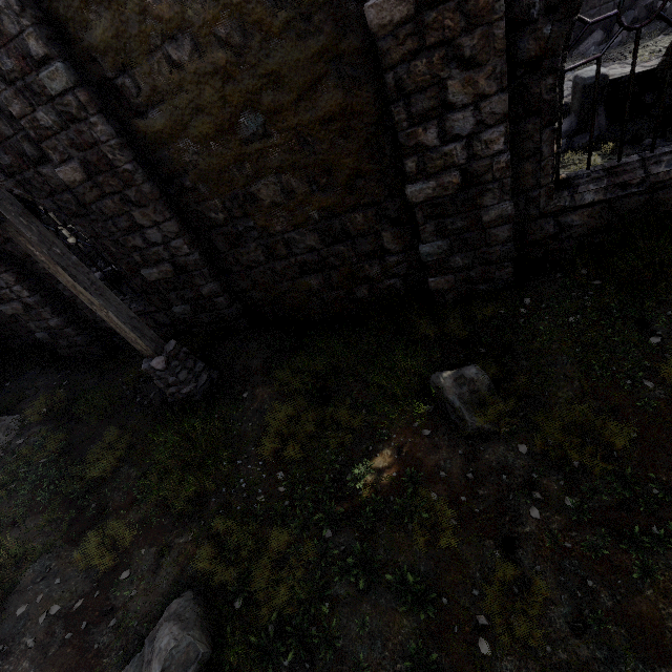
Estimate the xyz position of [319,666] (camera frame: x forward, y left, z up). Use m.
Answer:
(3.40, 0.16, -3.35)

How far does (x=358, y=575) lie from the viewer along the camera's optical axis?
3.76m

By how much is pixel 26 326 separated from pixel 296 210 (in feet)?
29.4

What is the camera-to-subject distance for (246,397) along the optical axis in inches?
240

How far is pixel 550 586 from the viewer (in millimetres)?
3340

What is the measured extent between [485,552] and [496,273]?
13.1 feet

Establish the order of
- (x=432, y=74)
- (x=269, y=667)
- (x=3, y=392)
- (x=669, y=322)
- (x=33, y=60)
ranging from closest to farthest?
(x=269, y=667) < (x=432, y=74) < (x=669, y=322) < (x=33, y=60) < (x=3, y=392)

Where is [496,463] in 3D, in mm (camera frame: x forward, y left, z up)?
(4266, -2033, -1620)

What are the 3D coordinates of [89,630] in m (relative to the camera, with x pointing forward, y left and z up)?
(4.17, 3.06, -3.66)

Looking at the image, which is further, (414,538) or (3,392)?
(3,392)

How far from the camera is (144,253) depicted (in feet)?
21.1

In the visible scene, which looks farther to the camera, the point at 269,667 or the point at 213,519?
the point at 213,519

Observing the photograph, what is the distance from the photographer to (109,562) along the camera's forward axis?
4668 mm

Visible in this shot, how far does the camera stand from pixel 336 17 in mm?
3922

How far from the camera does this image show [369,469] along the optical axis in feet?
15.6

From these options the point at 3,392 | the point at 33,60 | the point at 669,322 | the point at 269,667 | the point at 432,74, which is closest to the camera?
the point at 269,667

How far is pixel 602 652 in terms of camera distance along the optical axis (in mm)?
2951

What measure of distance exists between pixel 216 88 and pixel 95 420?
22.9 ft

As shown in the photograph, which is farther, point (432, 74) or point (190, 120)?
point (190, 120)

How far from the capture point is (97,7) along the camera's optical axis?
425 centimetres

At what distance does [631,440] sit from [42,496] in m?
8.57

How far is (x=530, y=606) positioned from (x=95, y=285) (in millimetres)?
6755

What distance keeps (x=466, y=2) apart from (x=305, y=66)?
1.93 m
